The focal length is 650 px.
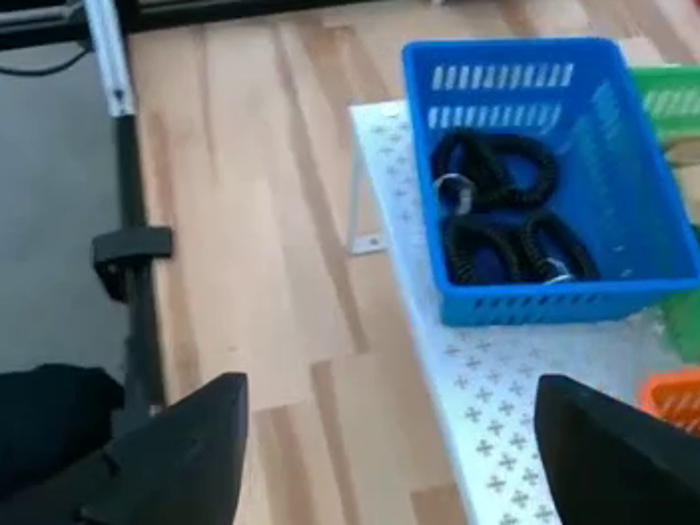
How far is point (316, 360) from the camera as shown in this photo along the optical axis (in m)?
0.453

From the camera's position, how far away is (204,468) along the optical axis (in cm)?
7.9

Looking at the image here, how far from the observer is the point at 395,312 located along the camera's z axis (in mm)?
477

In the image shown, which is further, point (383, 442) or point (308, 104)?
point (308, 104)

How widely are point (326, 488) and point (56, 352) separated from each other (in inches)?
45.58

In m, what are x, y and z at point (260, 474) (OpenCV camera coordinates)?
(-0.057, 0.135, 0.406)

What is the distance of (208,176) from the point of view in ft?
1.769

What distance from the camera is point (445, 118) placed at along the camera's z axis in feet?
1.184

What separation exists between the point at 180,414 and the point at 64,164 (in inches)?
68.96

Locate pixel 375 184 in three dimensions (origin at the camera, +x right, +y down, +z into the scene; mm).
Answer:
(14, -43, 365)

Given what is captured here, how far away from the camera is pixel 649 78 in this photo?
0.346 m

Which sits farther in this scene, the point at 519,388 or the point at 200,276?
the point at 200,276

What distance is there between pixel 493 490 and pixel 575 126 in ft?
0.658

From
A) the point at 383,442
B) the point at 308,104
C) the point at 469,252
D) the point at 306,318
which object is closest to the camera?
the point at 469,252

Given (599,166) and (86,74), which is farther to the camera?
(86,74)

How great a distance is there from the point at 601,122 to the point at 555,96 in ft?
0.102

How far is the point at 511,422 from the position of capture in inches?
11.39

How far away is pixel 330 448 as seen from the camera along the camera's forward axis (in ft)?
1.368

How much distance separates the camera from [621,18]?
0.670 m

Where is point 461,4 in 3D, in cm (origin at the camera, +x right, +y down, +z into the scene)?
(11.3, -26.1, 67.1)

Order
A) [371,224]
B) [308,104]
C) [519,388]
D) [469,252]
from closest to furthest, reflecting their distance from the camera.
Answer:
[519,388] → [469,252] → [371,224] → [308,104]

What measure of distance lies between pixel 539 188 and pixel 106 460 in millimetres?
311

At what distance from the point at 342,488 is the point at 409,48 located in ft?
0.856
